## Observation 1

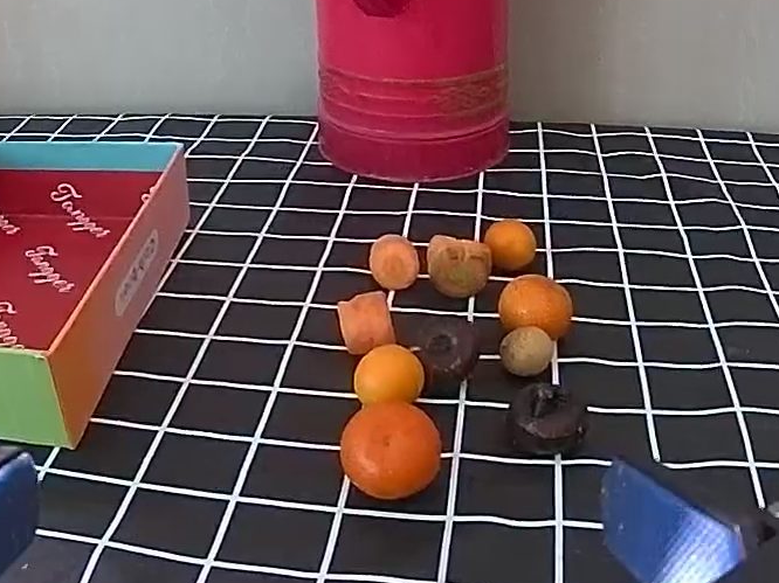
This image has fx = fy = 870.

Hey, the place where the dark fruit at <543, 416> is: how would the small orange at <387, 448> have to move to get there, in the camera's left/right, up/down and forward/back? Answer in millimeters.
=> right: 72, up: 6, forward: 29
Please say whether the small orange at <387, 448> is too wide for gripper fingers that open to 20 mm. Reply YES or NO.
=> YES
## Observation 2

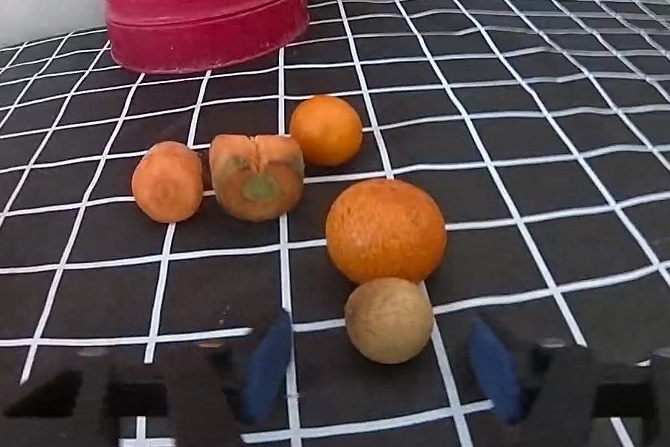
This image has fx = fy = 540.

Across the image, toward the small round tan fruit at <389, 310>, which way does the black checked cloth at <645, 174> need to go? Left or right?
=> left
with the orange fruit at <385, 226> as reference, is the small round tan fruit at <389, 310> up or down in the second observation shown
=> down
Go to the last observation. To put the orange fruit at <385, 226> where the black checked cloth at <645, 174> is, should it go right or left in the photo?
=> right
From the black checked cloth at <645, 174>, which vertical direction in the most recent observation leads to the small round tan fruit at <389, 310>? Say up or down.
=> down
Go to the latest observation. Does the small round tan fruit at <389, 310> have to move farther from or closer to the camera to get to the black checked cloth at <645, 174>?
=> farther
